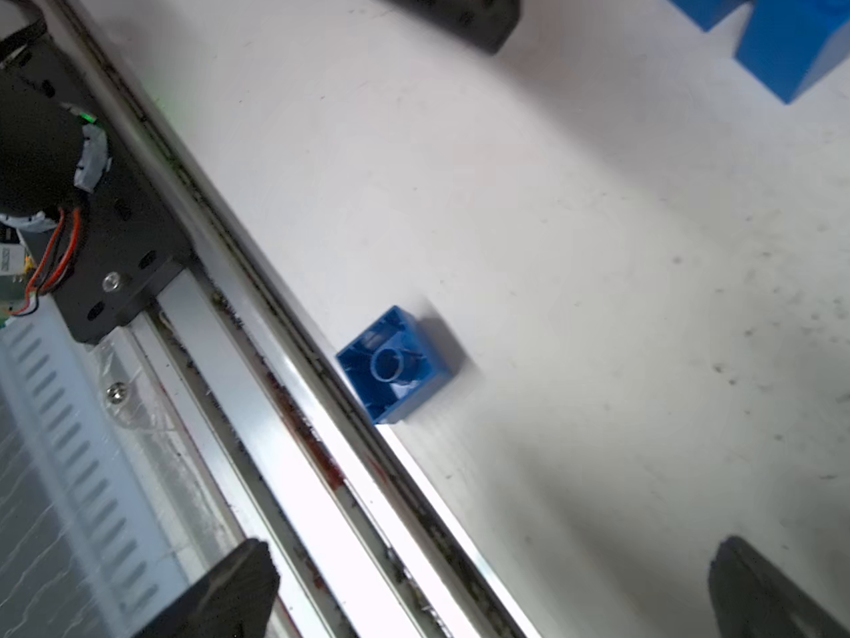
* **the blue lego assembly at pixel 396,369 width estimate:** 3 centimetres
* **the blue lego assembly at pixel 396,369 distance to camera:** 18 centimetres
